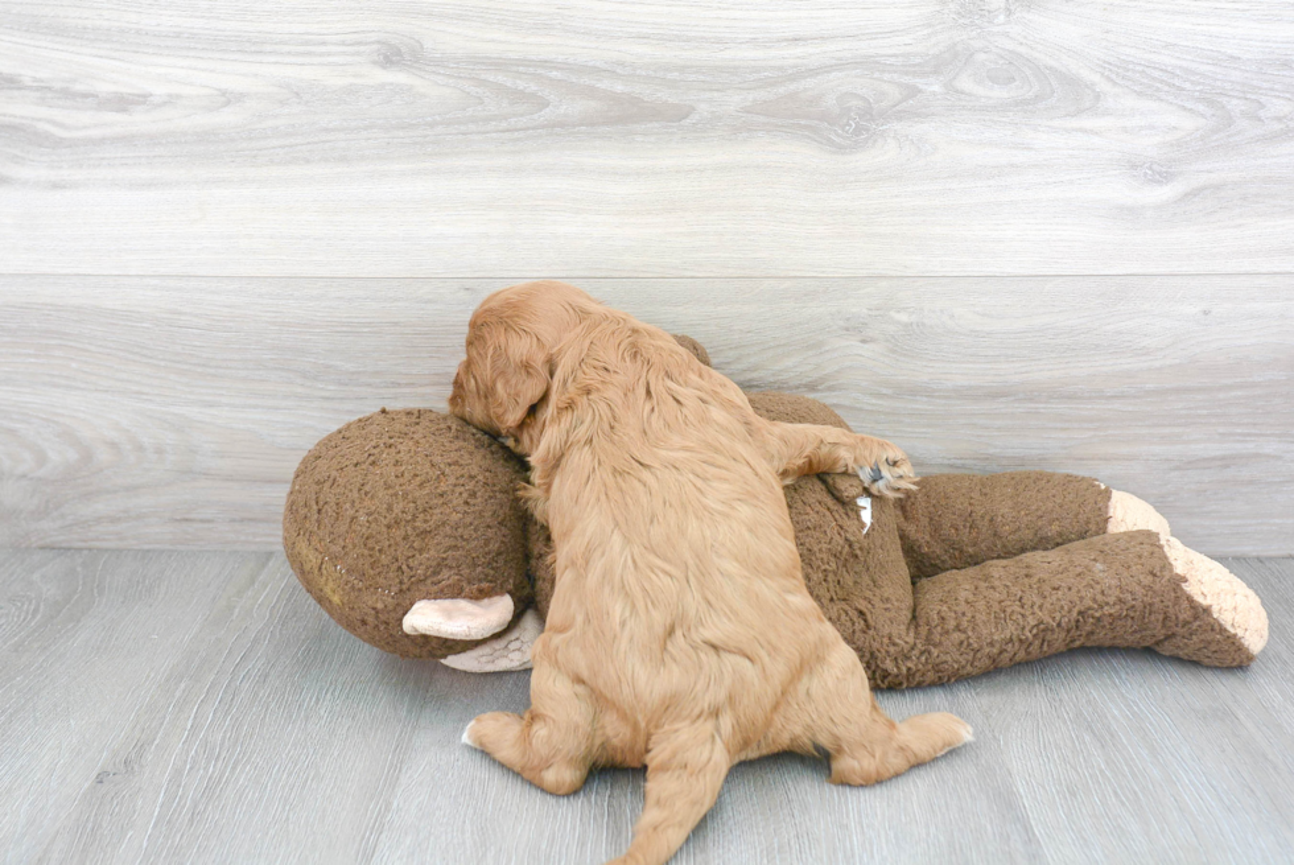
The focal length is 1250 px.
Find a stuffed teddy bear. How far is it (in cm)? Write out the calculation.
Pixel: (865, 555)
Edges: (284, 522), (1261, 608)
Apparent span = √((1261 − 284)² + (608 − 522)²) = 981 px
Actual span ≈ 56.0 cm
Distance = focal length × actual span / apparent span = 1250 × 56.0 / 981 = 71.4 cm
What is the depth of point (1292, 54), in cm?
76.0
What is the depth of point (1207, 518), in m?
0.859
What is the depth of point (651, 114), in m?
0.773
